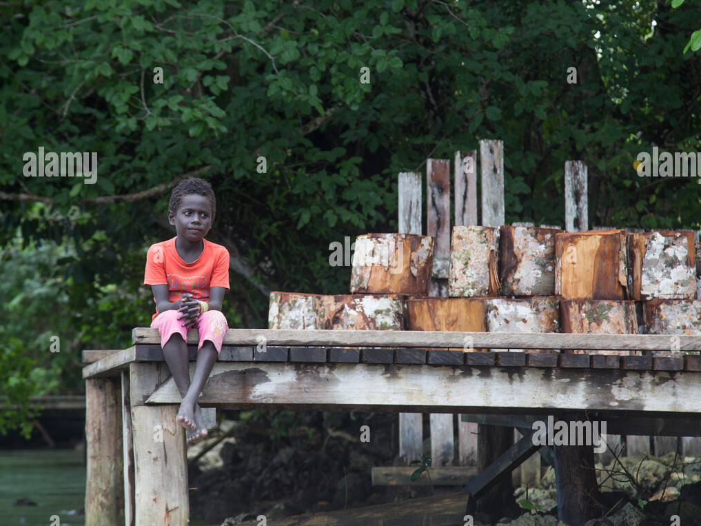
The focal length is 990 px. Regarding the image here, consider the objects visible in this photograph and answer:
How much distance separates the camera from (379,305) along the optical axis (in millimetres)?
5674

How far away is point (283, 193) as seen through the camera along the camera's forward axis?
423 inches

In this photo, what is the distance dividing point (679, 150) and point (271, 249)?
4.60 m

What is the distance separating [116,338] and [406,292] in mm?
7039

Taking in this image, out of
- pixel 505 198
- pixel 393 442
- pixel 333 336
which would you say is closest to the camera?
pixel 333 336

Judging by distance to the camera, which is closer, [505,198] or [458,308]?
[458,308]

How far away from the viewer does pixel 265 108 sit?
971 centimetres

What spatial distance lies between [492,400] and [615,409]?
2.10 ft

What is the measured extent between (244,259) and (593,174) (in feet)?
13.3

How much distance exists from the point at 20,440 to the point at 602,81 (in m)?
25.5

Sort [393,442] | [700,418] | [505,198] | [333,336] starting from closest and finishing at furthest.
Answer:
[333,336] < [700,418] < [505,198] < [393,442]

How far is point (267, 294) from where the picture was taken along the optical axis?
37.6 ft

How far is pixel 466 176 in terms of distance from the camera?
8.20 metres

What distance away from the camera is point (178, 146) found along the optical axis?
9290 mm

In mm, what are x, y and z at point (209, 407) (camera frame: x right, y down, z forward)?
(-811, 827, 5674)

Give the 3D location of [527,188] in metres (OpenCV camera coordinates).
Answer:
(1.66, -0.70, 9.27)

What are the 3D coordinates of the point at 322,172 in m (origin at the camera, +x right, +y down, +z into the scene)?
(-0.27, -0.89, 9.71)

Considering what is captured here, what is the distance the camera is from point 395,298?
18.7 feet

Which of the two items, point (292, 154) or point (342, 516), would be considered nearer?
point (342, 516)

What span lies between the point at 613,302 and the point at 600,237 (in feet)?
1.22

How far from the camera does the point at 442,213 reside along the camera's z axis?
8.11 meters

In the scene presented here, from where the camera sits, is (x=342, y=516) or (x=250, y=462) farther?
(x=250, y=462)

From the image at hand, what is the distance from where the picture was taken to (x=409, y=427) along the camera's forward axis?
28.7 feet
